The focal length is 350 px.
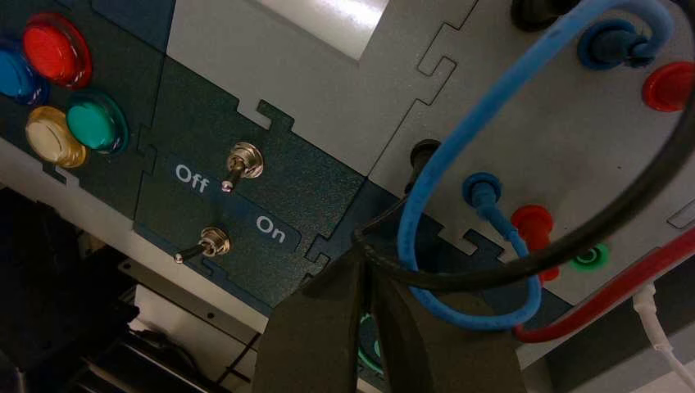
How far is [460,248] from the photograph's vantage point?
0.143 m

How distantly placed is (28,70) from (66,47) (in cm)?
3.3

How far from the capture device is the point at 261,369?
7.0 cm

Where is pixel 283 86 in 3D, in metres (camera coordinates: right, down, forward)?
(-0.023, -0.044, 0.136)

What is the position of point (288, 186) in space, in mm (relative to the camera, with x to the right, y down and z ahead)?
(-24, -5, 155)

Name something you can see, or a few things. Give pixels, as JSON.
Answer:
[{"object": "knob", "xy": [365, 348]}]

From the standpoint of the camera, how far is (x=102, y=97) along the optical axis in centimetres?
16.1

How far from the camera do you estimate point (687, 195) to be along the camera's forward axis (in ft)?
0.364

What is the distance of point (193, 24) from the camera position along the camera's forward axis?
0.135 metres

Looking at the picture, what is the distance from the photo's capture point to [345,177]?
0.145 m

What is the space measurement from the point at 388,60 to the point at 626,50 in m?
0.067

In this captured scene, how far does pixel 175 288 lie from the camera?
0.510m

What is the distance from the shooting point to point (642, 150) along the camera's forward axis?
109 mm

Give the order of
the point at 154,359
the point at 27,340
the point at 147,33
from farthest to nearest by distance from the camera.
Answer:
1. the point at 154,359
2. the point at 27,340
3. the point at 147,33

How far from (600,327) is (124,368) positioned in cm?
44.1

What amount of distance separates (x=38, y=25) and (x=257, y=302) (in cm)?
16.3

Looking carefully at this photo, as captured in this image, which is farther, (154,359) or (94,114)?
(154,359)

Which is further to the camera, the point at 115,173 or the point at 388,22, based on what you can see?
the point at 115,173
